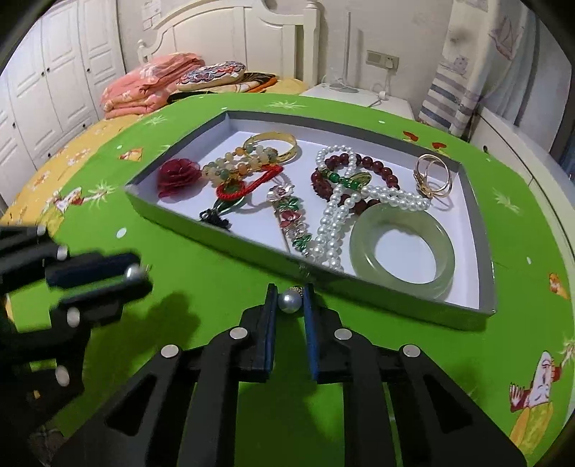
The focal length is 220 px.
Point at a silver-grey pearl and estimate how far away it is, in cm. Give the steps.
Location: (290, 300)
Edges: (284, 291), (295, 312)
Size in pixels = √((295 − 284)² + (312 − 291)²) = 24 px
Real size ≈ 1.3 cm
Distance = focal length × real size ÷ size in pixels = 220 × 1.3 ÷ 24 = 11.9 cm
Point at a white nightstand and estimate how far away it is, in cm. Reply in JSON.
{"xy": [396, 106], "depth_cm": 81.3}
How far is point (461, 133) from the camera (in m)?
0.527
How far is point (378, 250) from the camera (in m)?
0.146
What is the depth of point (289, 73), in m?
1.027
